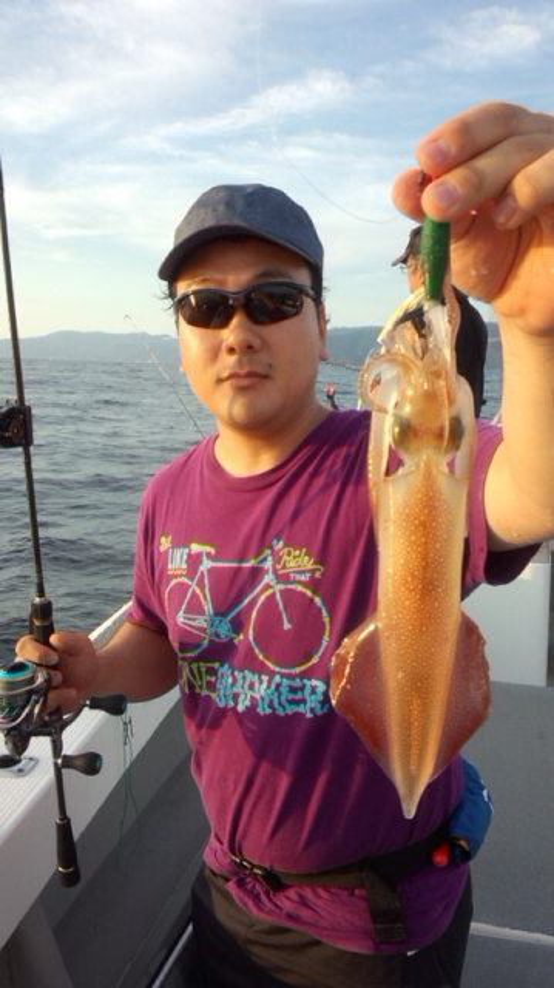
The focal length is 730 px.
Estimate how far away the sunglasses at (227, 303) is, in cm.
77.5
